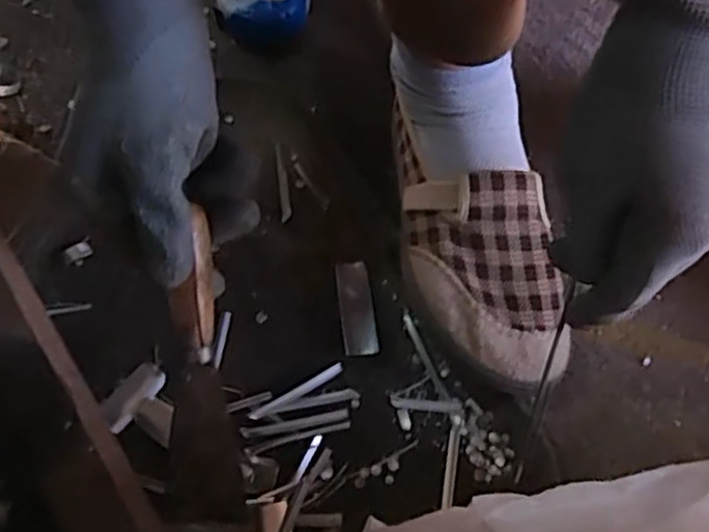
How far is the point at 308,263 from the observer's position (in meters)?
0.508

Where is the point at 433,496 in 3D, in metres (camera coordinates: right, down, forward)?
(0.049, 0.138, 0.440)

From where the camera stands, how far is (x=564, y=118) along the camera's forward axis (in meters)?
0.581

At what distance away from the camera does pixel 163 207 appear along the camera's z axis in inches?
13.37

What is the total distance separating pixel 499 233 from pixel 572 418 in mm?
131

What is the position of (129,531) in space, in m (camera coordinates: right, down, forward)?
(-0.096, 0.114, 0.325)

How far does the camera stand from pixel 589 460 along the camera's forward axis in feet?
1.492

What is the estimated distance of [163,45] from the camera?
0.325 meters

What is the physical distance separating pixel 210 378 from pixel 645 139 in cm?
24.3

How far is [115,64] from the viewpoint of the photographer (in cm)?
32.6

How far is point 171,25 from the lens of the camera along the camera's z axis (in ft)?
1.078

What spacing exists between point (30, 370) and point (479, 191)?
0.856 feet

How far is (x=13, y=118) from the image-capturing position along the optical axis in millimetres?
574

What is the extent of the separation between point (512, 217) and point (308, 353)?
0.514ft

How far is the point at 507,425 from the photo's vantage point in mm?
451

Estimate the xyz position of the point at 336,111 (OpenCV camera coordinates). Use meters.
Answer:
(-0.012, -0.121, 0.575)
